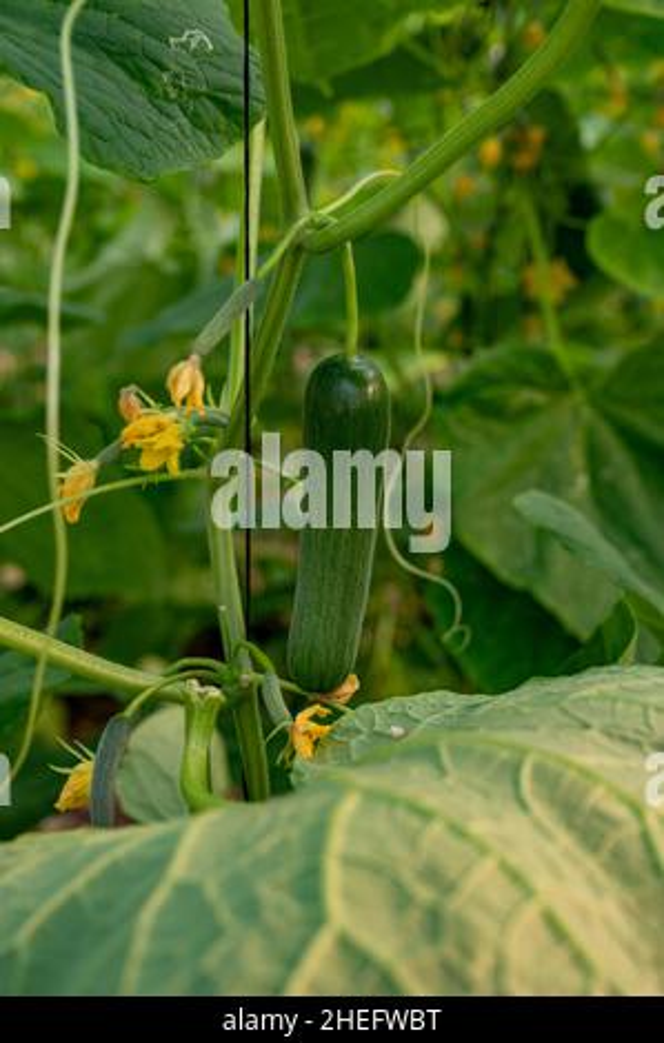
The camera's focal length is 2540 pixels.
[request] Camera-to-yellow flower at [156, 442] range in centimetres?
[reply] The yellow flower at [156, 442] sits about 101.1 cm away.
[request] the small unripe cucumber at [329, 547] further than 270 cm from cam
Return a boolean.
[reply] False
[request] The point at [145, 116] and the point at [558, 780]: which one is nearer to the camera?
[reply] the point at [558, 780]
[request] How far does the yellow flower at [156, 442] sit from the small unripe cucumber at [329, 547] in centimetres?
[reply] The distance is about 11.0 cm.
